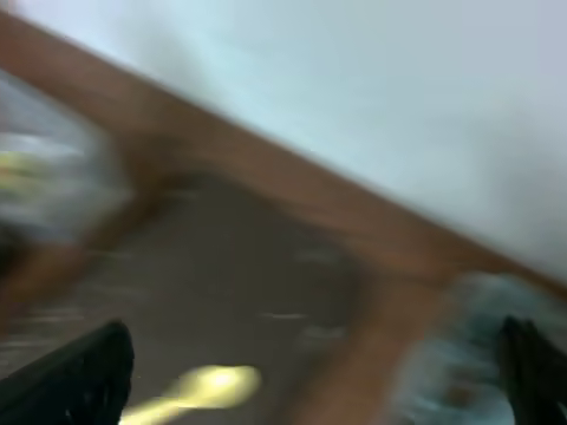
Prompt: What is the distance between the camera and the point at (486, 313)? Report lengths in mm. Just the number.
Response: 379

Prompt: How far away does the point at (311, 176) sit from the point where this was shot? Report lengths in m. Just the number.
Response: 0.516

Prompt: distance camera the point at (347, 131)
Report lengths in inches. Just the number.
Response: 18.2

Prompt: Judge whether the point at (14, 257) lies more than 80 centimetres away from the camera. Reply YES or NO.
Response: NO

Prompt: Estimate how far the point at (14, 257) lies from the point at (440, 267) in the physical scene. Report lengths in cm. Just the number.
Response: 51.4

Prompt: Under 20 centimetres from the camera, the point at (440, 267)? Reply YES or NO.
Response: NO

